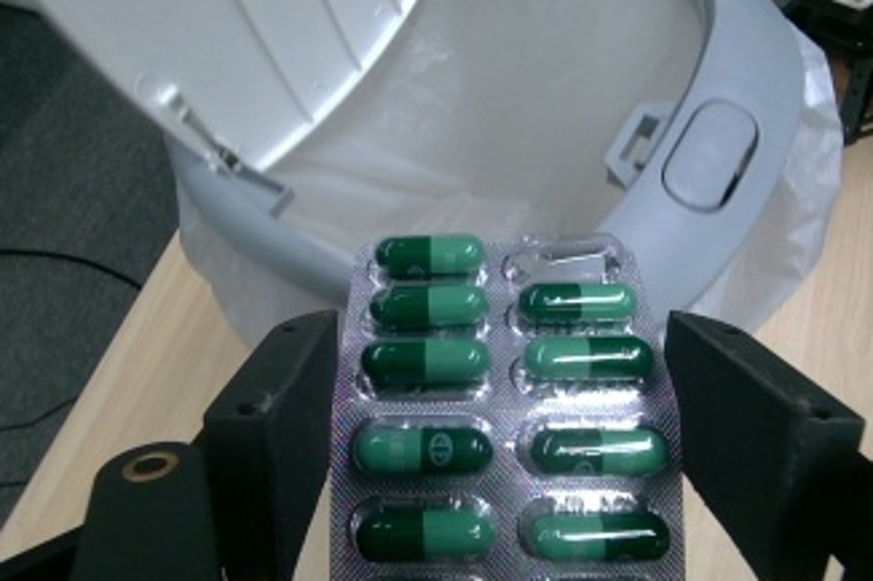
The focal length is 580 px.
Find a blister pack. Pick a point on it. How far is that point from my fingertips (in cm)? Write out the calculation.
Where the fingertips would meet: pixel (499, 352), depth ≈ 11.4 cm
Blister pack: pixel (507, 448), depth ≈ 8.4 cm
Ahead = object depth - fingertip depth = 8.4 - 11.4 = -3.0 cm
Right of the fingertips ≈ -0.1 cm
Down from the fingertips ≈ 1.2 cm
Total distance = sqrt(ahead^2 + right^2 + down^2) = sqrt((-3.0)^2 + (-0.1)^2 + 1.2^2) = 3.2 cm
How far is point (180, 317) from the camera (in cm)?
46.3
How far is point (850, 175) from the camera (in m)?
0.441
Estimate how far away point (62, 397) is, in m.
1.242
